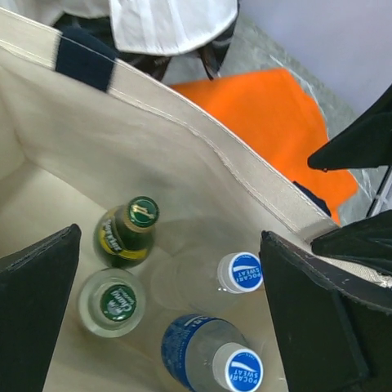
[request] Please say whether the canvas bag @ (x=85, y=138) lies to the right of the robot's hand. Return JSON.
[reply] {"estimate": false}
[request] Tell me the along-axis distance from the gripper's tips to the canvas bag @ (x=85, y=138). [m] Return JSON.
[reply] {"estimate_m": 0.148}
